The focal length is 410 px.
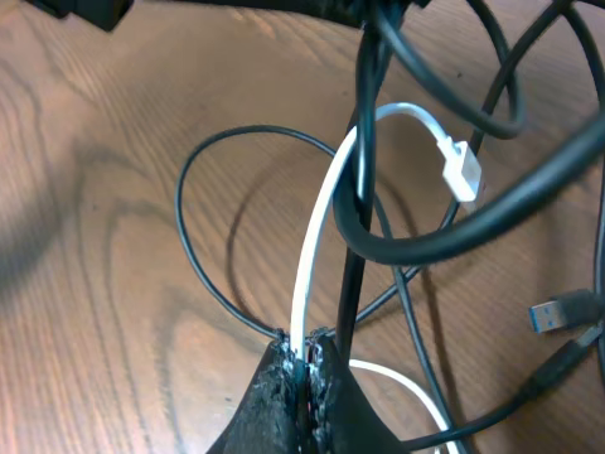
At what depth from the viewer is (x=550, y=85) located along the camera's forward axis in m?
0.289

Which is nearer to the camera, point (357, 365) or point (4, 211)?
point (357, 365)

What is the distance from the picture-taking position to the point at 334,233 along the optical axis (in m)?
0.263

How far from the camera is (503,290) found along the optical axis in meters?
0.217

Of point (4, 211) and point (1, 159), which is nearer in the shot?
point (4, 211)

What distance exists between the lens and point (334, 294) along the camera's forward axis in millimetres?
240

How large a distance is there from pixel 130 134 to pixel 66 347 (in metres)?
0.204

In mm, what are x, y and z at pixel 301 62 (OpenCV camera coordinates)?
(-1, -152, 377)

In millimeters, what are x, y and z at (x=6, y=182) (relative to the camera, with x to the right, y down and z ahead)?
(-288, -44, 387)

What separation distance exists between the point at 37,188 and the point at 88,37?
269 millimetres

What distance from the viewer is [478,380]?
0.197 m

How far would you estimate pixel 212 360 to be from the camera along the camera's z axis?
9.25 inches

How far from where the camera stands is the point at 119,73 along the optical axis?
450mm

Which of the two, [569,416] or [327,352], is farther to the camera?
[569,416]

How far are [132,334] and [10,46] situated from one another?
559 millimetres

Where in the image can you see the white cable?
[318,227]

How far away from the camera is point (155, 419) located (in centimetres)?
22.3

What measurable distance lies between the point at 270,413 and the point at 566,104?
30.0 centimetres
